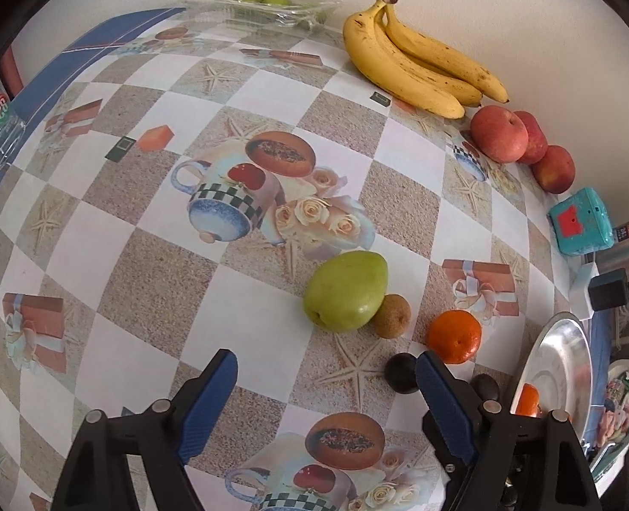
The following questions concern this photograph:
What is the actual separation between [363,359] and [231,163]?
0.158 m

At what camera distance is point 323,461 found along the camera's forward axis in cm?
12.3

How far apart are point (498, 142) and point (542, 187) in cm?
15.8

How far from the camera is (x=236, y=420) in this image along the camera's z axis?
122 mm

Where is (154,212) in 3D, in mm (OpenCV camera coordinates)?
(-106, -30, 150)

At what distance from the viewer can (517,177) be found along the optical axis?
26.3 centimetres

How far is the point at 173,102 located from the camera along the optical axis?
17.9 centimetres

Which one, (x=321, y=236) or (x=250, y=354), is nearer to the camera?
(x=250, y=354)

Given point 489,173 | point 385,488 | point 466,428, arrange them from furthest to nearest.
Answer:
point 489,173 → point 385,488 → point 466,428

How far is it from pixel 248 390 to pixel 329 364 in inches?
1.96

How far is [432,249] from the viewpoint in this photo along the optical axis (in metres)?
0.186

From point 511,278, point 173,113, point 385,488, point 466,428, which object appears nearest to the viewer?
point 466,428

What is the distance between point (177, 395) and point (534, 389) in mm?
247

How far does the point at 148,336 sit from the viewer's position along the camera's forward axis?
0.126 metres

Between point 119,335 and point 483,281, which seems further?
point 483,281

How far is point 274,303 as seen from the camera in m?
0.150

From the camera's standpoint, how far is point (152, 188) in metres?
0.154

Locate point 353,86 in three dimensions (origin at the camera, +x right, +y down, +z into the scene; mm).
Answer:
(38, -175, 228)

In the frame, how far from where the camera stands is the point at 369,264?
13.6cm

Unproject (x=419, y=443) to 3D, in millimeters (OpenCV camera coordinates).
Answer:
(73, 129, 137)

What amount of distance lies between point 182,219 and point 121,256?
48mm

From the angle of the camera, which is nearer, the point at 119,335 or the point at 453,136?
the point at 119,335

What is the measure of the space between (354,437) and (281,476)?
0.052 meters
